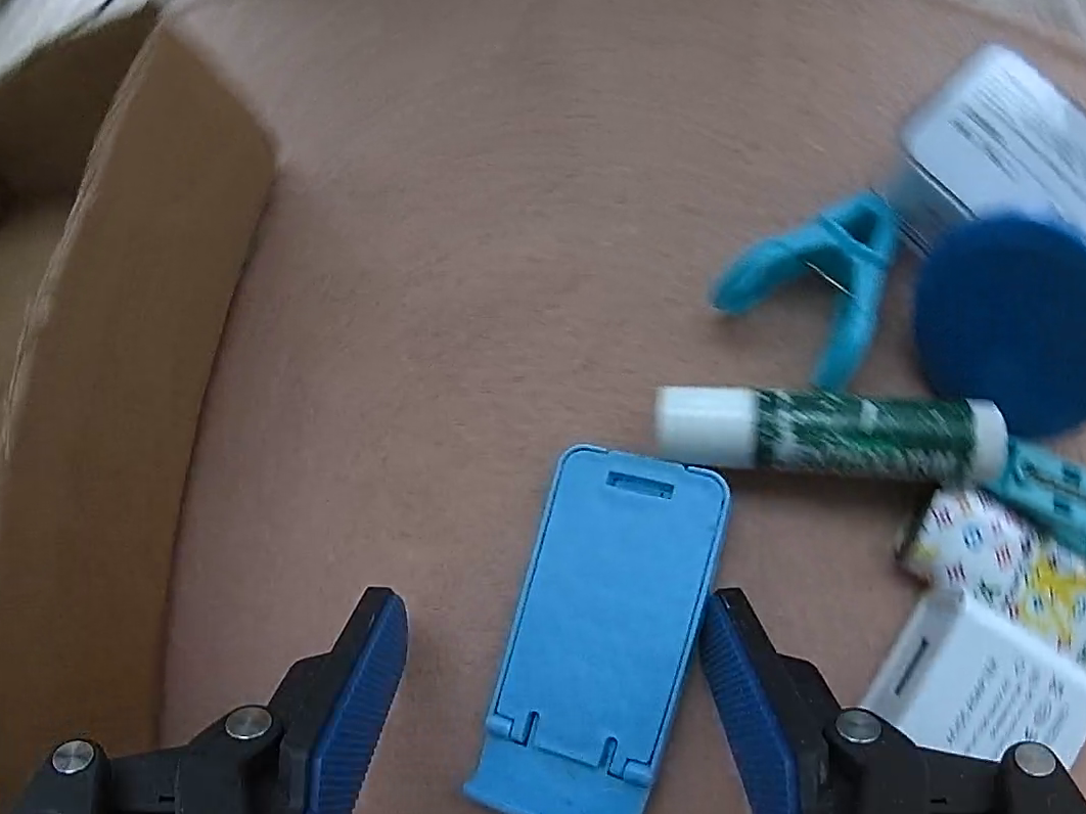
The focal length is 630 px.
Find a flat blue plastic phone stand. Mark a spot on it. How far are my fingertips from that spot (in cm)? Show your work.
Where the fingertips would meet: pixel (556, 611), depth ≈ 12.9 cm
Flat blue plastic phone stand: pixel (606, 639), depth ≈ 11.5 cm
Ahead = object depth - fingertip depth = 11.5 - 12.9 = -1.4 cm
Right of the fingertips ≈ 0.9 cm
Down from the fingertips ≈ 0.2 cm
Distance = √(ahead² + right² + down²) = √((-1.4)² + 0.9² + 0.2²) = 1.7 cm
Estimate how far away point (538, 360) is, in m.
0.139
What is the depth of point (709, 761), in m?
0.117
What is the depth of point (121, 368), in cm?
10.8
